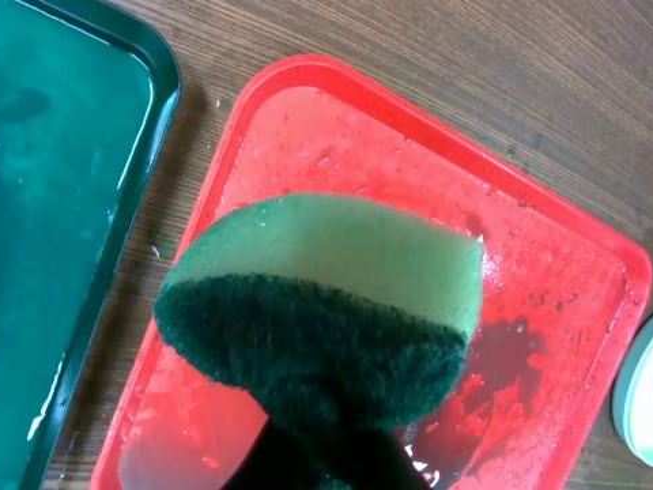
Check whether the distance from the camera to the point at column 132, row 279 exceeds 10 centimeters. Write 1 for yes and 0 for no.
1
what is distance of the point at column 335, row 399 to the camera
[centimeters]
Around 7.3 centimeters
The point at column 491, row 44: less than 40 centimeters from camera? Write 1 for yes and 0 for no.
1
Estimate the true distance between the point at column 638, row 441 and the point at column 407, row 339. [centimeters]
Around 52.4 centimeters
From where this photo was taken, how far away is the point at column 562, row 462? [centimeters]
Around 41.7 centimeters
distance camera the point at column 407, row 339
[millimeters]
Around 69 millimeters
